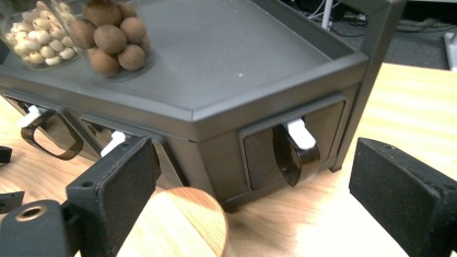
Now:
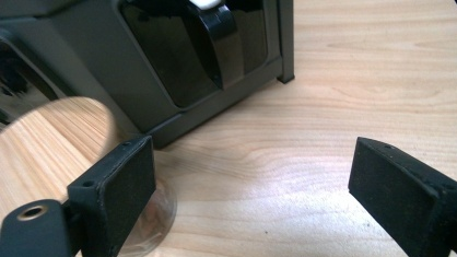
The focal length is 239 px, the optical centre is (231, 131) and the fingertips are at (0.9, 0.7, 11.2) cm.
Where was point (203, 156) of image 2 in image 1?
[259, 226]
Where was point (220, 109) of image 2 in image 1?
[279, 188]
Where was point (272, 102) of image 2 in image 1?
[321, 187]
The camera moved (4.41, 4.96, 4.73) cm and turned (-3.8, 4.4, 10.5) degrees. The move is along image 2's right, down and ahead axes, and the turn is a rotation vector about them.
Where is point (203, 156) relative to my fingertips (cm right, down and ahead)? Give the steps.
In image 1: (259, 226)
Lens distortion: small
Without the rotation = (259, 226) rotated by (3.8, -4.4, -10.5) degrees = (255, 203)
Shift in x = 255 - 203 = 52 px
Pixels from centre = 255 - 231 = 24 px
Depth = (focal length * move right - pixels from centre * move ahead) / shift = (239 * 4.41 - 24 * 4.73) / 52 = (1053.99 - 113.52) / 52 = 940.47 / 52 = 18.1 cm
Right of the camera = (x - centre x) * depth / focal length = (203 - 231) * 18.1 / 239 = -2.1 cm
Down from the camera = (y - centre y) * depth / focal length = (156 - 131) * 18.1 / 239 = 1.9 cm
Offset = (right, down, depth) - fingertips = (-2.1, 1.9, 18.1) - (0.9, 0.7, 11.2) = (-3.0, 1.2, 6.9) cm
Is that point where the fingertips would close? no
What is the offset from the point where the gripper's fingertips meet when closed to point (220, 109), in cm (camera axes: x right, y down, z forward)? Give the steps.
In image 1: (279, 188)
Lens distortion: small
Without the rotation = (279, 188) rotated by (3.8, -4.4, -10.5) degrees = (268, 163)
Shift in y = 163 - 109 = 54 px
Pixels from centre = 163 - 131 = 32 px
Depth = (focal length * move down - pixels from centre * move ahead) / shift = (239 * 4.96 - 32 * 4.73) / 54 = (1185.44 - 151.36) / 54 = 1034.08 / 54 = 19.1 cm
Right of the camera = (x - centre x) * depth / focal length = (220 - 231) * 19.1 / 239 = -0.9 cm
Down from the camera = (y - centre y) * depth / focal length = (109 - 131) * 19.1 / 239 = -1.8 cm
Offset = (right, down, depth) - fingertips = (-0.9, -1.8, 19.1) - (0.9, 0.7, 11.2) = (-1.8, -2.5, 7.9) cm
Is that point where the fingertips would close? no
